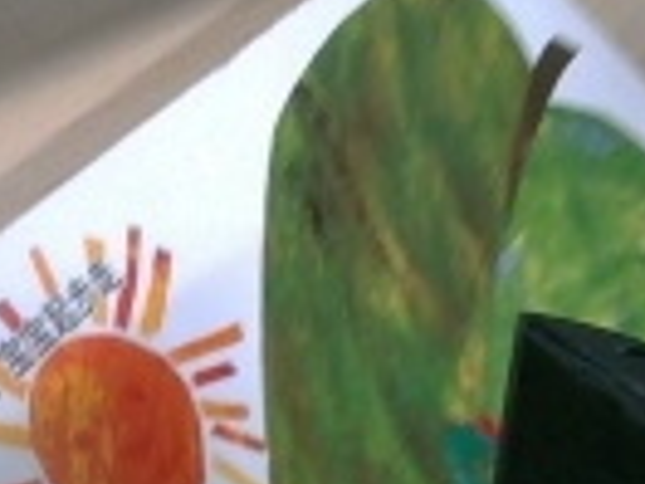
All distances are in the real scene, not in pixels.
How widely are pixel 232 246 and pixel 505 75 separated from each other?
0.292 feet

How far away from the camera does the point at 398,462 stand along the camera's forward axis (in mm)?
144

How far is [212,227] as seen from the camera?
141mm

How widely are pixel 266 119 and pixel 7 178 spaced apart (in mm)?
41

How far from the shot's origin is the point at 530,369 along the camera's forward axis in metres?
0.098

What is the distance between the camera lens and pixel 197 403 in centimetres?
12.1

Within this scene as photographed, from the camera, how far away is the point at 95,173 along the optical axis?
137mm

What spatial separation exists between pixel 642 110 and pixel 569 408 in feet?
0.510

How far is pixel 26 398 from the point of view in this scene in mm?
102

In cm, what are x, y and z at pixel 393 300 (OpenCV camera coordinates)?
(0.9, 0.9, 16.4)

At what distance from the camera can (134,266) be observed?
126mm

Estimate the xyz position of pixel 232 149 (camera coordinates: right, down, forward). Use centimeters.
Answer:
(-1.3, -1.3, 15.4)

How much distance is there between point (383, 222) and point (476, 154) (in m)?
0.031

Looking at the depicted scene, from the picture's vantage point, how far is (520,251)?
0.191 metres

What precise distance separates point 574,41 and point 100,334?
0.486 feet

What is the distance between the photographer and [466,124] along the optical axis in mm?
198

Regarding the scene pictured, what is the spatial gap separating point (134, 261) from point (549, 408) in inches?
2.04

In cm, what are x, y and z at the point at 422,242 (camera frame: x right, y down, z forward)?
(1.4, 0.0, 17.6)
